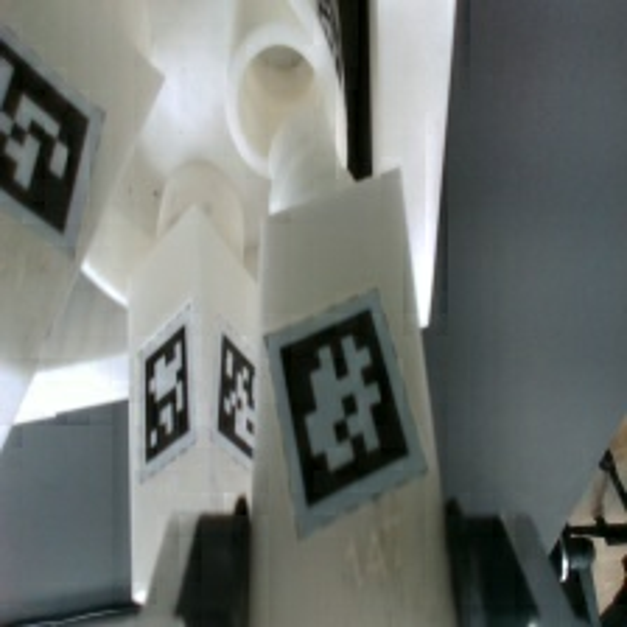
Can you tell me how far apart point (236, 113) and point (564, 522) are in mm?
389

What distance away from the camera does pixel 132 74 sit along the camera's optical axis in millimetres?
123

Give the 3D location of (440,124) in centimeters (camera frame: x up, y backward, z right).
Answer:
(3.4, -14.4, 4.0)

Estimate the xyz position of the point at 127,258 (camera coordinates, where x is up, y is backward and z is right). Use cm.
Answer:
(1.1, -16.7, -7.2)

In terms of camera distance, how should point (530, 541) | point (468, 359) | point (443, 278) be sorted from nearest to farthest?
point (530, 541) < point (443, 278) < point (468, 359)

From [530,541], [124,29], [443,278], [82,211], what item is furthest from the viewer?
[443,278]

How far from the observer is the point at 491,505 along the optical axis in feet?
1.213

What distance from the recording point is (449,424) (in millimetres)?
297

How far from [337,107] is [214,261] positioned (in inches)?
2.67

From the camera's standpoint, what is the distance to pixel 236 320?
0.158 meters

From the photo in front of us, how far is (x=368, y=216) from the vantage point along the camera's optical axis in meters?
0.092

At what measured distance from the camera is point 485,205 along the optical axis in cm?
19.9

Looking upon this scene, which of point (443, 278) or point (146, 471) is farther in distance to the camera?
point (443, 278)

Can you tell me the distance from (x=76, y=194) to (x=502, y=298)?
0.659 ft

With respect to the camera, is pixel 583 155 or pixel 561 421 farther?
pixel 561 421

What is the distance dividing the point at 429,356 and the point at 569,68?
0.115 metres

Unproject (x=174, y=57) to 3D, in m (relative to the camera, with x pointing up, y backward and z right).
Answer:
(0.047, -0.146, -0.047)

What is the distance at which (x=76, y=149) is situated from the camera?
0.346ft

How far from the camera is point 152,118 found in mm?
157

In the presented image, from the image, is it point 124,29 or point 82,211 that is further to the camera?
point 124,29

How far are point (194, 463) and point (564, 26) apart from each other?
15.2cm

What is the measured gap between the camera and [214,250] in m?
0.155

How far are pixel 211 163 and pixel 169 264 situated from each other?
2.8 cm
